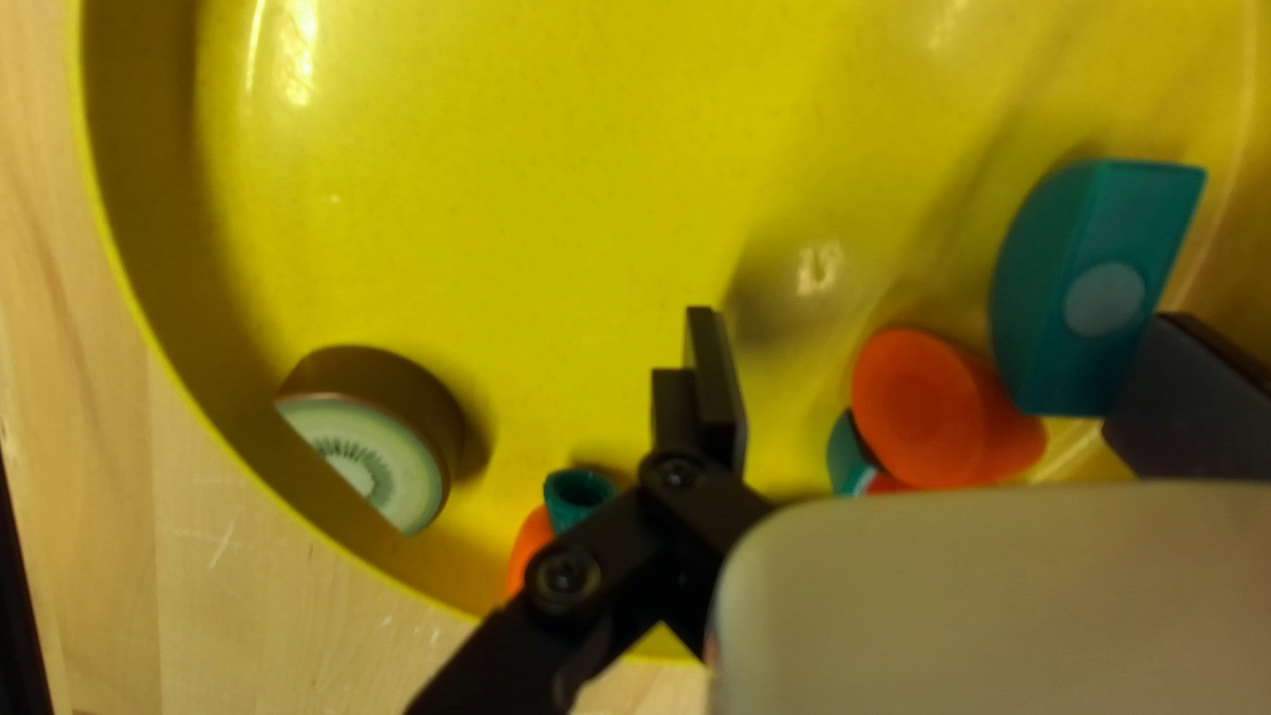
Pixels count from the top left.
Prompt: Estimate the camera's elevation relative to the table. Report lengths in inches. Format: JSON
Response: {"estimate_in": 5.9}

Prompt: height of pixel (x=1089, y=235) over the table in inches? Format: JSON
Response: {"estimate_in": 1.0}

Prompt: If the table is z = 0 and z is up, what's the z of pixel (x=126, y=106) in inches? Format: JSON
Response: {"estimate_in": 0.7}

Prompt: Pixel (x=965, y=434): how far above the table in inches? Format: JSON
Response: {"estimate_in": 1.2}

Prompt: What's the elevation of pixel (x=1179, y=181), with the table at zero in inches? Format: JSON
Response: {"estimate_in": 1.0}

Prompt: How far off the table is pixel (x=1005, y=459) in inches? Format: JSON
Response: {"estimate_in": 1.2}

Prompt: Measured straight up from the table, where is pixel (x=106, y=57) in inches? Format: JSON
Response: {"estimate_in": 0.8}

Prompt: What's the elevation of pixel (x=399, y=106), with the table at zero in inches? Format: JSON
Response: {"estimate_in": 0.0}

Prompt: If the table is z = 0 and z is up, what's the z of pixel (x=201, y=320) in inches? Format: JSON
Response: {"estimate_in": 0.6}

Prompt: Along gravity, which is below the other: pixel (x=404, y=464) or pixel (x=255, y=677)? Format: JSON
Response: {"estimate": "pixel (x=255, y=677)"}

